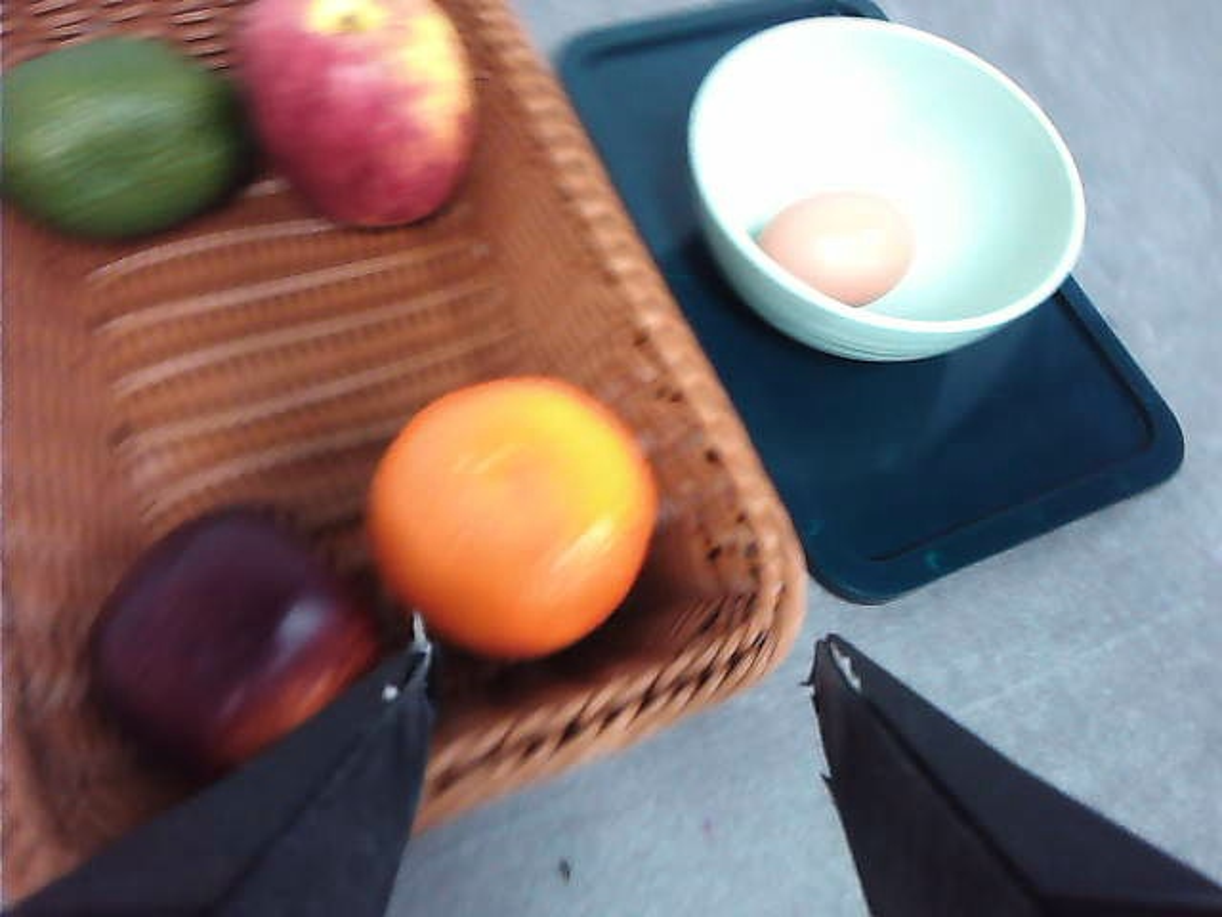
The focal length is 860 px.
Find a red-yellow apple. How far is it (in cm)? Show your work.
Location: (358, 85)
Edges: (252, 112), (474, 112)
Apparent size = 474 − 252 = 222 px
Physical size ≈ 6.9 cm
Distance from the camera = focal length × physical size ÷ apparent size = 860 × 6.9 ÷ 222 = 26.7 cm
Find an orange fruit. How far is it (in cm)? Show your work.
Location: (516, 495)
Edges: (420, 613), (610, 411)
Apparent size = √((610 − 420)² + (613 − 411)²) = 277 px
Physical size ≈ 7.3 cm
Distance from the camera = focal length × physical size ÷ apparent size = 860 × 7.3 ÷ 277 = 22.7 cm
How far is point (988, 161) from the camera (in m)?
0.341
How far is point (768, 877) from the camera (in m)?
0.256
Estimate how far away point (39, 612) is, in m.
0.212
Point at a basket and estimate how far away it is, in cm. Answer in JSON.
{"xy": [239, 358], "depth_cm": 29.0}
